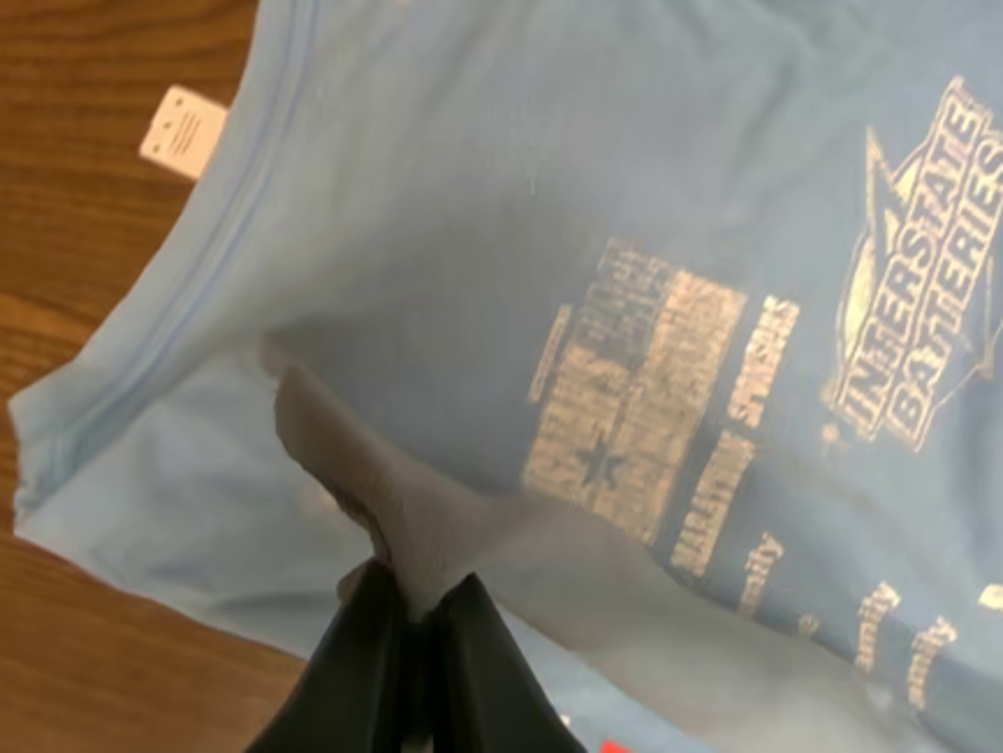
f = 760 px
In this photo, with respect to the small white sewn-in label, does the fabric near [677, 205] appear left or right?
Right.

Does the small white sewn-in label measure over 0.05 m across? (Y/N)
N.

